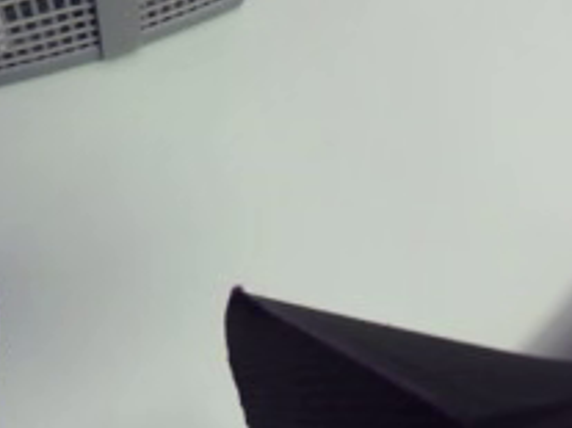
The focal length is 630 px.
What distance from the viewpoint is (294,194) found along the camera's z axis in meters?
0.289

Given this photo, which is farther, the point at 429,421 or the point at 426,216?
the point at 426,216

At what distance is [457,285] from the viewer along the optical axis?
0.287 meters

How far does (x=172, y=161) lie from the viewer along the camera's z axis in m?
0.284

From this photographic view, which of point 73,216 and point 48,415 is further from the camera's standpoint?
point 73,216

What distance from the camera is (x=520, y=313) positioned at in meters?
0.288

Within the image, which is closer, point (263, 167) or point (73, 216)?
point (73, 216)

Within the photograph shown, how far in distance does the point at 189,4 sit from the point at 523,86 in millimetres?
192

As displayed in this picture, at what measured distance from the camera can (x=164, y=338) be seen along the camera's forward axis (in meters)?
0.256

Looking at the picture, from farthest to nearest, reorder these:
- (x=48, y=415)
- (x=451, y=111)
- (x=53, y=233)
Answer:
(x=451, y=111)
(x=53, y=233)
(x=48, y=415)

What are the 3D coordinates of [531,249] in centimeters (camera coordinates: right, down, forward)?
(12.5, 2.0, 30.1)

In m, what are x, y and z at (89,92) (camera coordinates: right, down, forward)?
(-0.094, -0.059, 0.289)

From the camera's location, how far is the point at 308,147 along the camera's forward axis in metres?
0.298

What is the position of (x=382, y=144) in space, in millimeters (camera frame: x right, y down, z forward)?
(48, -33, 306)

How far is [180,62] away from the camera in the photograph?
30.4 cm

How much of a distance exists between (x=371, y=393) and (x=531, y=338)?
244mm

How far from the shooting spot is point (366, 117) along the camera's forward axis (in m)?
0.310

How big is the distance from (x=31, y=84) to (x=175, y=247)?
110 millimetres

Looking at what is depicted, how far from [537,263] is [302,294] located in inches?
4.85

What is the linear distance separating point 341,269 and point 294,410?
0.189 metres

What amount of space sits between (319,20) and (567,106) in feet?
0.507

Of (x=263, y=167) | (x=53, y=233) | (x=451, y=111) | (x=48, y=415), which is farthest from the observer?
(x=451, y=111)

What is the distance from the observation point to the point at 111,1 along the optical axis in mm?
252
